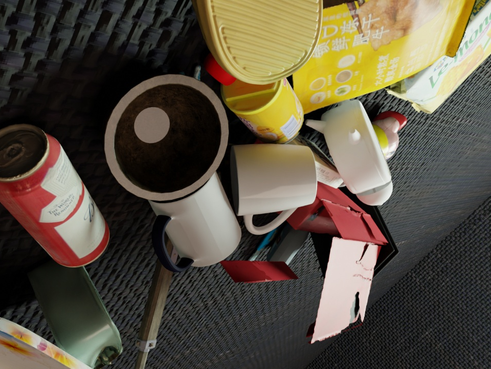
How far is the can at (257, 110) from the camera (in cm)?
52.1
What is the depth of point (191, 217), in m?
0.474
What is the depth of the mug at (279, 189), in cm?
54.9
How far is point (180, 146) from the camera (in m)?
0.426
